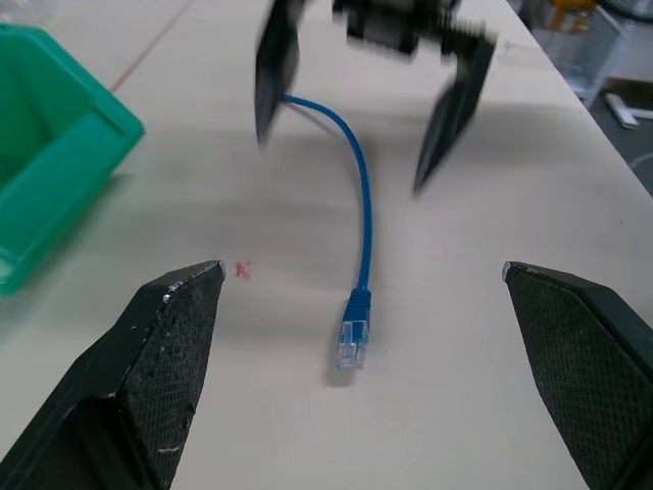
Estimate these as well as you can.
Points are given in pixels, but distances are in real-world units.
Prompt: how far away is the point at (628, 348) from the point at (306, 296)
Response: 5.5 inches

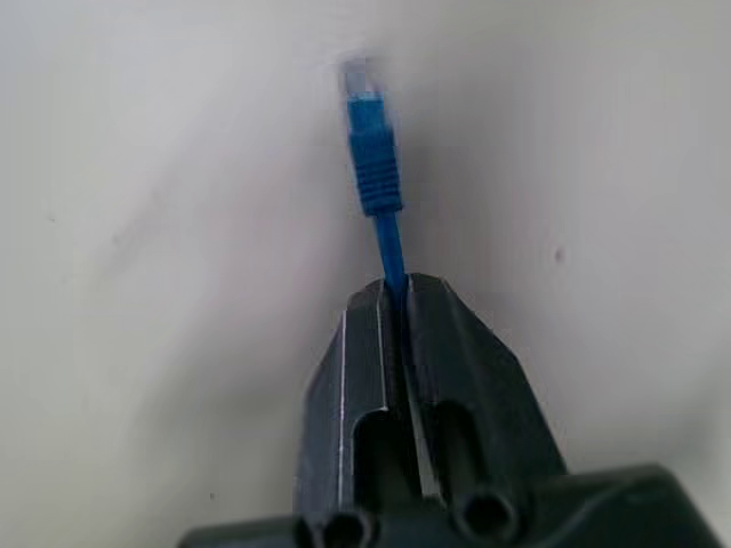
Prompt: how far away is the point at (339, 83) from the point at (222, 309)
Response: 2.4 inches

